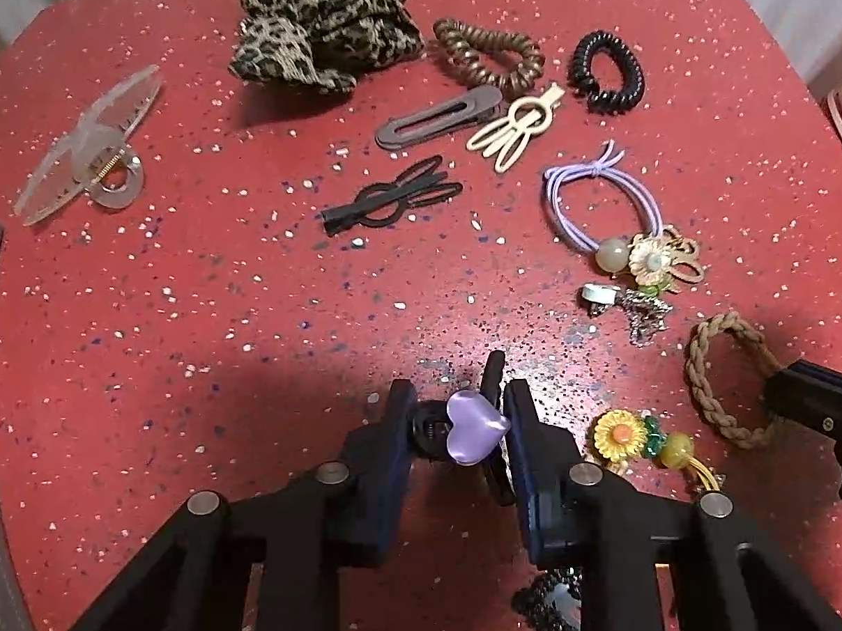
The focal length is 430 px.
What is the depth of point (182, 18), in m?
0.202
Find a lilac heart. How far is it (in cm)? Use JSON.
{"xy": [481, 426], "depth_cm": 10.0}
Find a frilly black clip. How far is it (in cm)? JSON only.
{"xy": [419, 187], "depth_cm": 16.4}
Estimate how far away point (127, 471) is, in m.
0.114
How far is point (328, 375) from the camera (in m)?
0.138
